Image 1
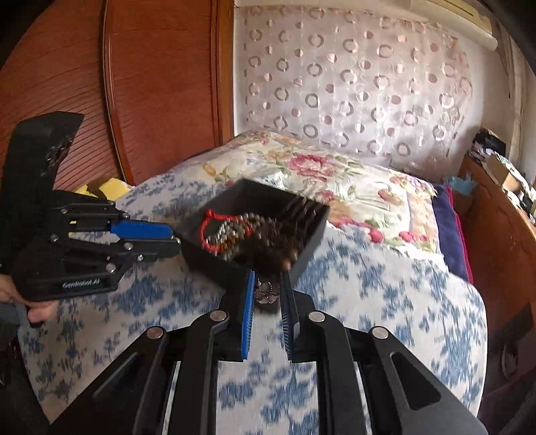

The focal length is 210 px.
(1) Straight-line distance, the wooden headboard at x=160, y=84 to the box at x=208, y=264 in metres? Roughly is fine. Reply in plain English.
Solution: ~1.03 meters
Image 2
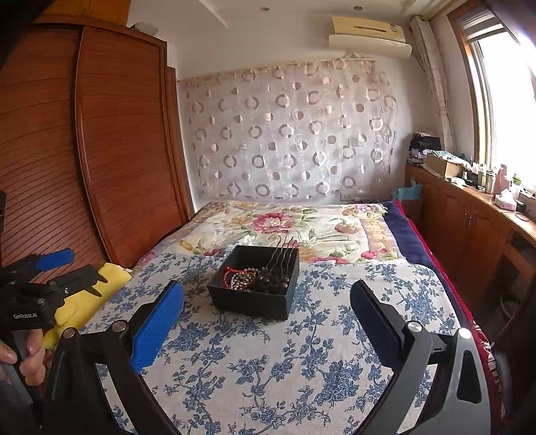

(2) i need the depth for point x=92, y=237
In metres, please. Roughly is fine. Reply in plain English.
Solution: It's roughly 0.70 meters from the lens.
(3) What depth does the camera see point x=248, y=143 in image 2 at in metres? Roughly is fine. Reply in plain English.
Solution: 2.04 meters.
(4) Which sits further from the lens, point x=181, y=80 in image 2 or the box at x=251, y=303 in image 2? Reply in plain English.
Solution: Point x=181, y=80 in image 2 is more distant.
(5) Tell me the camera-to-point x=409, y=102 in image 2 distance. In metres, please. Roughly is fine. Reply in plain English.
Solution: Looks like 1.48 meters.
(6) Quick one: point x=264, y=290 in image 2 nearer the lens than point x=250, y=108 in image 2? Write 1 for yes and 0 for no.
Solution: 1
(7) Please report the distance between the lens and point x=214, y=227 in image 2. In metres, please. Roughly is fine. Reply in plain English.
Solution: 1.25 meters.
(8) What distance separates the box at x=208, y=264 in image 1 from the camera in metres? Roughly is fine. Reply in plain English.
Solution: The depth is 0.19 meters.
